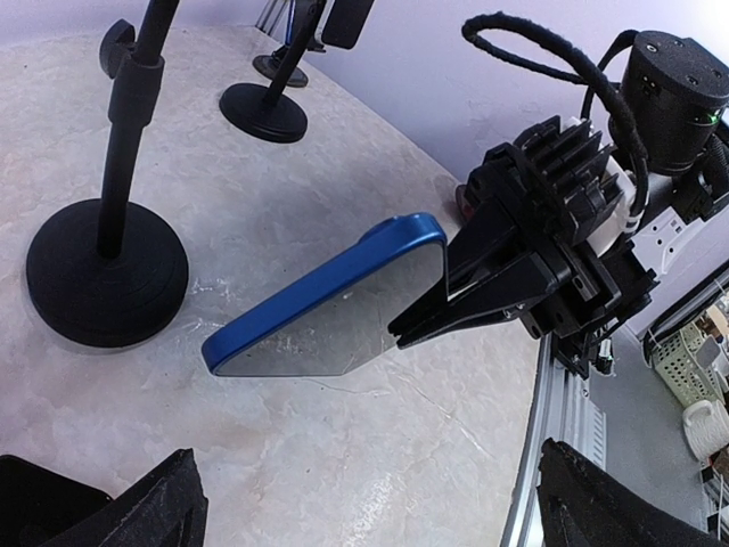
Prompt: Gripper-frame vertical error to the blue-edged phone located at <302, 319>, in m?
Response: Up: 0.037m

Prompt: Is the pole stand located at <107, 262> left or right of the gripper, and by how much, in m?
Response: Left: 0.157m

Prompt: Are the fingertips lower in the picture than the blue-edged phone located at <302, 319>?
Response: Yes

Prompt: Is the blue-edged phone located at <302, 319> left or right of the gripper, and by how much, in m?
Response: Left: 0.016m

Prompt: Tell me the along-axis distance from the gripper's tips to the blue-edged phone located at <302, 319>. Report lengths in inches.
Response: 0.6in

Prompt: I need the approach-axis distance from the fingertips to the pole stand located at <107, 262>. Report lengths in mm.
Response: 130mm

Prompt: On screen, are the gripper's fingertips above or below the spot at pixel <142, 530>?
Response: Above

